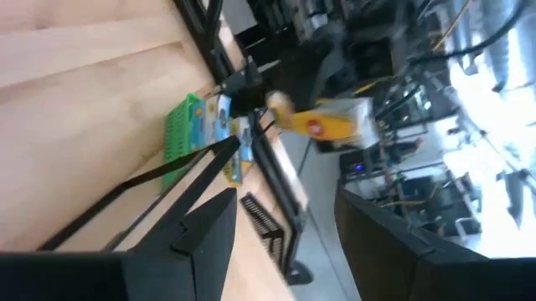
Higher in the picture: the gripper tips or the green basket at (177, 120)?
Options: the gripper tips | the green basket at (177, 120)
the green basket at (177, 120)
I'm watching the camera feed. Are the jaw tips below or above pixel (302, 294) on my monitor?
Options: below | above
above
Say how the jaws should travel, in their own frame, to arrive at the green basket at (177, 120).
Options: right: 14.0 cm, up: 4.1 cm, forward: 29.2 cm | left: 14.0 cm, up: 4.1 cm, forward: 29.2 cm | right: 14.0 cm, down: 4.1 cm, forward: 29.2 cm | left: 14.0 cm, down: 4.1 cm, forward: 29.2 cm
left: 14.0 cm, down: 4.1 cm, forward: 29.2 cm
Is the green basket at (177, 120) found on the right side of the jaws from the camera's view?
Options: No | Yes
No
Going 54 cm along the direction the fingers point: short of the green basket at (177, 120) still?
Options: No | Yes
No
